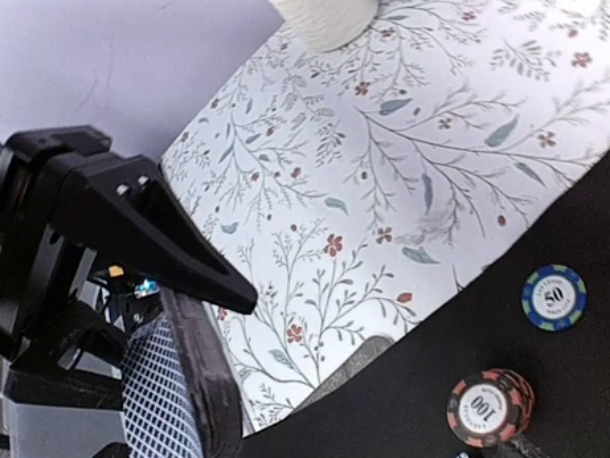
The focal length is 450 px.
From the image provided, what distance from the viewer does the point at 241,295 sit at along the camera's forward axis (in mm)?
159

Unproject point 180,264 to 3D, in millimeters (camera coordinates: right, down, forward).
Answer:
(-41, 11, 145)

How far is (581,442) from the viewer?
0.630ft

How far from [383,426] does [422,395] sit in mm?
34

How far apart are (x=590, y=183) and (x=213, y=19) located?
1.786 feet

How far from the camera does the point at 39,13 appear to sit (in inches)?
19.35

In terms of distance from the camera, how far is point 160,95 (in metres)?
0.641

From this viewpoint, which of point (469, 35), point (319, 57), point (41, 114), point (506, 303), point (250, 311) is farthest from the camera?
point (41, 114)

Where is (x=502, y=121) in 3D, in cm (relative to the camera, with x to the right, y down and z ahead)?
(14.7, -8.1, 31.0)

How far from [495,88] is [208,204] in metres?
0.323

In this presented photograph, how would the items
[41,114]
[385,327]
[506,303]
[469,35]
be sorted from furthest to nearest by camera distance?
[41,114] → [469,35] → [385,327] → [506,303]

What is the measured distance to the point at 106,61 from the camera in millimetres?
575

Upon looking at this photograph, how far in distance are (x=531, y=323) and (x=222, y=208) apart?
33.4 centimetres

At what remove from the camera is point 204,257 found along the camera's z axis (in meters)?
0.168

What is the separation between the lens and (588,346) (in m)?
0.212

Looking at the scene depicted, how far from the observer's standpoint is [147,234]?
138mm

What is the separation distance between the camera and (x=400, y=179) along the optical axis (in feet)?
1.140

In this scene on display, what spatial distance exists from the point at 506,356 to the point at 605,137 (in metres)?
0.161

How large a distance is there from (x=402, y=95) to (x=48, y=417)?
2.096 feet

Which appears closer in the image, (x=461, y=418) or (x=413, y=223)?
(x=461, y=418)

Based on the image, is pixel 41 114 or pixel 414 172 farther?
pixel 41 114

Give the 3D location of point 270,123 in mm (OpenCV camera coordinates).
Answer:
(-38, -116, 489)
